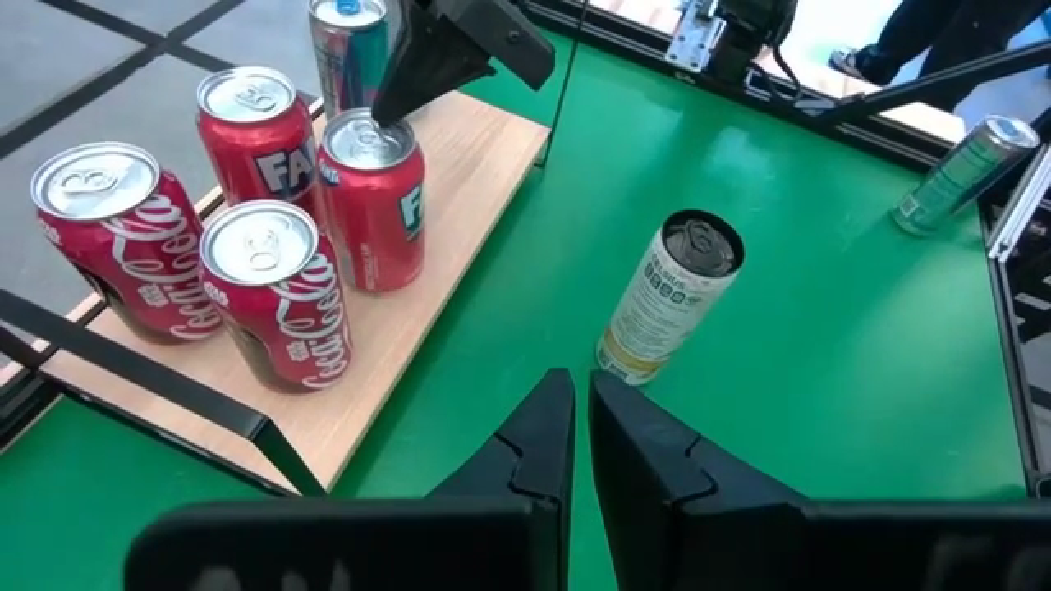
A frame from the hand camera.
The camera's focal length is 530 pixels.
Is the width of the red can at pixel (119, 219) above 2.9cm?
yes
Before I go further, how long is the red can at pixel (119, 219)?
12.4cm
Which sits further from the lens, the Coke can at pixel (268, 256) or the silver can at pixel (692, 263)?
the silver can
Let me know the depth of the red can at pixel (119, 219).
25.4cm
